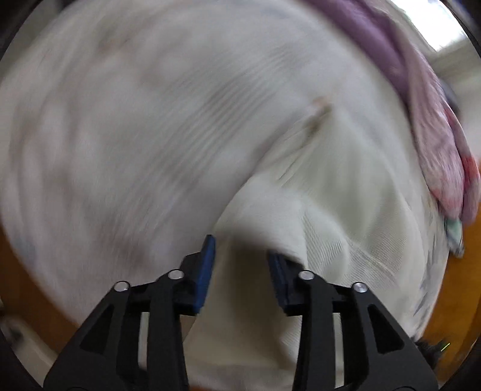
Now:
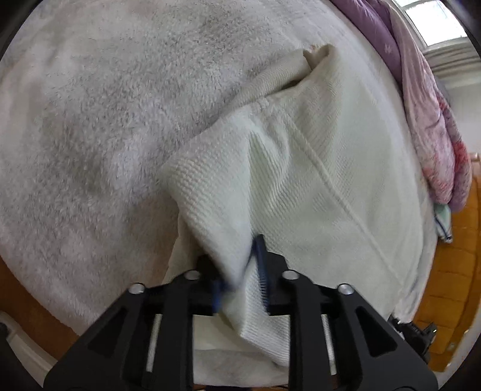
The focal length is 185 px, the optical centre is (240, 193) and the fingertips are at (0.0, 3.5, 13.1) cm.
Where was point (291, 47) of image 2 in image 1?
[295, 109]
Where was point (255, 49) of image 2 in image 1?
[262, 121]
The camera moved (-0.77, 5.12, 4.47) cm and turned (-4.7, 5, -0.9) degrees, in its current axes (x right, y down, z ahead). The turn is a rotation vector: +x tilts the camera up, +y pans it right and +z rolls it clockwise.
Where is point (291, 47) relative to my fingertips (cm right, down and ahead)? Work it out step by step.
Same point in image 1: (295, 109)
Lens distortion: too large to triangulate
Depth by eye ≈ 16.5 cm
Right of the camera ≈ 6.1 cm
Down from the camera ≈ -17.6 cm
From the fingertips = (right, down, depth) - fingertips = (6.1, -17.6, 16.5) - (0.0, 3.5, 13.1) = (6.1, -21.1, 3.4) cm
If I closed now, would that point be between the fingertips? no
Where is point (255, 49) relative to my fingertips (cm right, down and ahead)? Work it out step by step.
Same point in image 1: (262, 121)
Lens distortion: too large to triangulate
Depth by eye ≈ 14.6 cm
Right of the camera ≈ 1.5 cm
Down from the camera ≈ -14.7 cm
From the fingertips = (right, down, depth) - fingertips = (1.5, -14.7, 14.6) - (0.0, 3.5, 13.1) = (1.5, -18.2, 1.5) cm
If I closed now, would that point be between the fingertips? no
